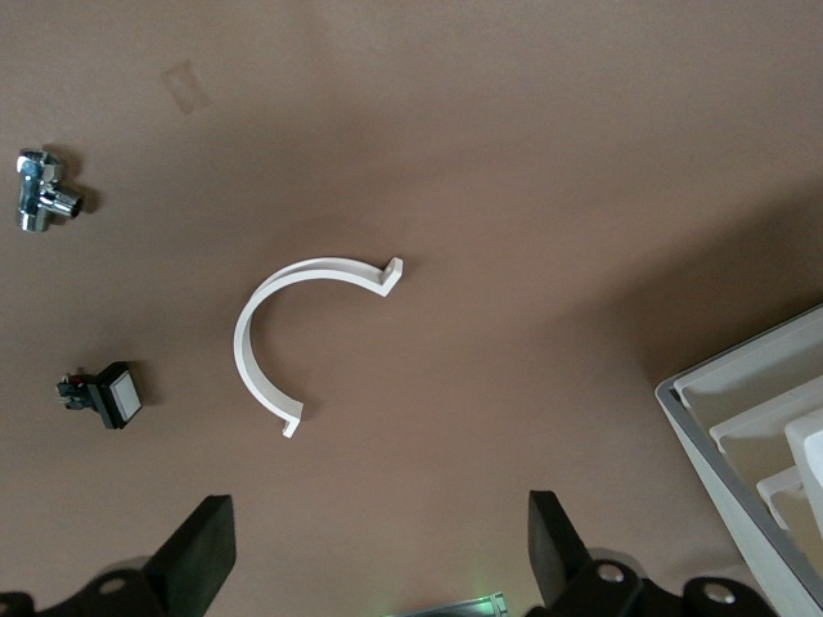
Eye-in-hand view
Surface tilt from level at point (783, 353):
17 deg
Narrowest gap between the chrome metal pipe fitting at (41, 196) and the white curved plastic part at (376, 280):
5.3 inches
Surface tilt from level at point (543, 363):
0 deg
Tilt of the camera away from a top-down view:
28 deg
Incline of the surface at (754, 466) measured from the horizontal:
82 deg
